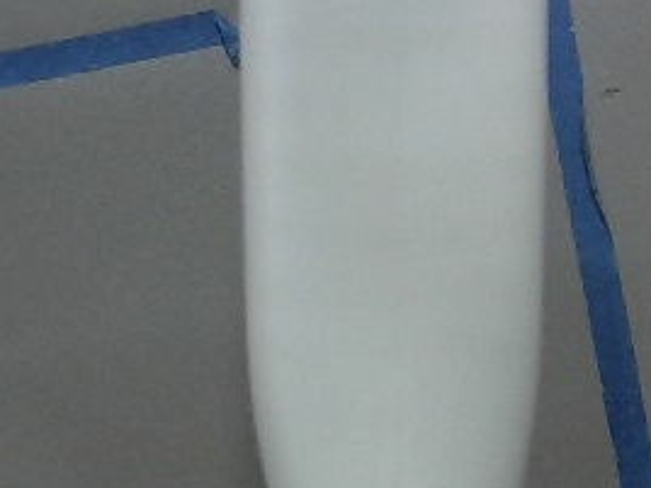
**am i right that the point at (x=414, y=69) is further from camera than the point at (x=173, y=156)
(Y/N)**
N

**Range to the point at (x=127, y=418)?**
30.2 cm

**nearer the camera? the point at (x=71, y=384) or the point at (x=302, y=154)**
the point at (x=302, y=154)

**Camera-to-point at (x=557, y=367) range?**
29.8 cm

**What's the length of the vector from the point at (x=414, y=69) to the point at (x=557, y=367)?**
18.7 cm

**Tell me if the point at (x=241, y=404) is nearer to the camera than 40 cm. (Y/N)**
Y

